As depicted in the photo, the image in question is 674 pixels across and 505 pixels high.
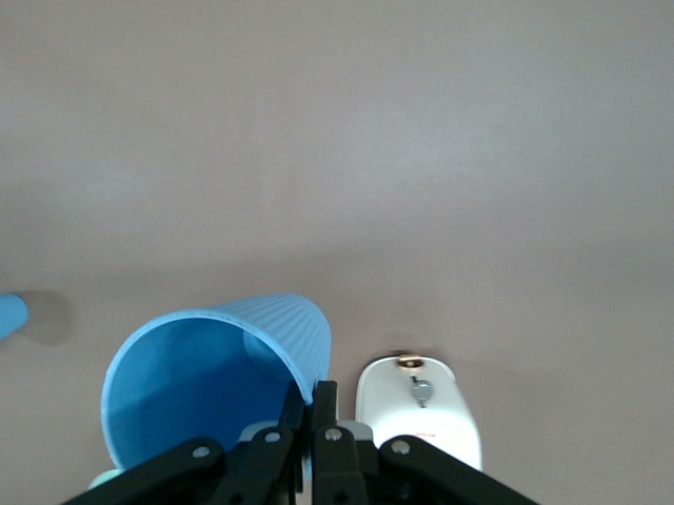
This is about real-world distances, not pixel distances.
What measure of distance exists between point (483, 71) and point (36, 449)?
880 millimetres

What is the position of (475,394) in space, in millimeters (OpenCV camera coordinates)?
(197, 204, 590)

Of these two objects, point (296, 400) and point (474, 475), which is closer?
point (474, 475)

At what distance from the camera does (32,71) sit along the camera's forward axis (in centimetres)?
55.3

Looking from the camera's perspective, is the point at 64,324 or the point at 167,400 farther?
the point at 64,324

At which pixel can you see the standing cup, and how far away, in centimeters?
(226, 368), 21.5 centimeters

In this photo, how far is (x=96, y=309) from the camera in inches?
23.82

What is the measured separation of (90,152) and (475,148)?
0.529 m

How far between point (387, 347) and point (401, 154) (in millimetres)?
272

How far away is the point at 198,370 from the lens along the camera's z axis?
0.195 metres

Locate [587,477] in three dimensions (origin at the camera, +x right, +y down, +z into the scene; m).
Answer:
(0.368, 0.332, 0.600)

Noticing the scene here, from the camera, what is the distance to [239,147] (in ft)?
1.813

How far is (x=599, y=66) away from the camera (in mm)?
508

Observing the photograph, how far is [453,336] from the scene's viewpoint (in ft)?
1.895

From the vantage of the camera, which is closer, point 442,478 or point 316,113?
point 442,478

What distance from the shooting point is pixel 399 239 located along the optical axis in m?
0.560

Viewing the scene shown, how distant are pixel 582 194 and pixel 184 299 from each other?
57.0 cm

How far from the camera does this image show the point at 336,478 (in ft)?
0.299
